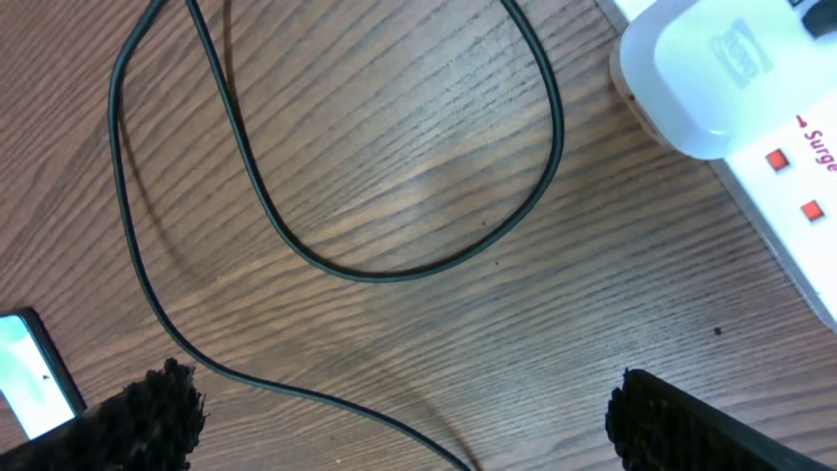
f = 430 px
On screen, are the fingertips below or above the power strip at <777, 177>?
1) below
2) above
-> 1) below
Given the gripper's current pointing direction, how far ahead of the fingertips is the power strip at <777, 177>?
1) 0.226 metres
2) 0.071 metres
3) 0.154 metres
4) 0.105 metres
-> 2) 0.071 metres
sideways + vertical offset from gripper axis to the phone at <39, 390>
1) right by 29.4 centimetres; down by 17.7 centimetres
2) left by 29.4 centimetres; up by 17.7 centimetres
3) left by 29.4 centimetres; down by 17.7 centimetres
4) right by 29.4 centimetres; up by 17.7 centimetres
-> 3) left by 29.4 centimetres; down by 17.7 centimetres
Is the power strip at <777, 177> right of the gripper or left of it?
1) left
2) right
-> 2) right
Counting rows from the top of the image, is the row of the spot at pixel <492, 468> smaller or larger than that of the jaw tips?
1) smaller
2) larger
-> 2) larger
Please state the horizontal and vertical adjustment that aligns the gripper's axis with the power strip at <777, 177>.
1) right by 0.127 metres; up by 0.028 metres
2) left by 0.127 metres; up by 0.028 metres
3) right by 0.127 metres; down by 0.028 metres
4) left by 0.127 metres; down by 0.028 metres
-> 1) right by 0.127 metres; up by 0.028 metres
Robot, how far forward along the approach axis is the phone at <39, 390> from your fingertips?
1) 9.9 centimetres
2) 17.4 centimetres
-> 2) 17.4 centimetres
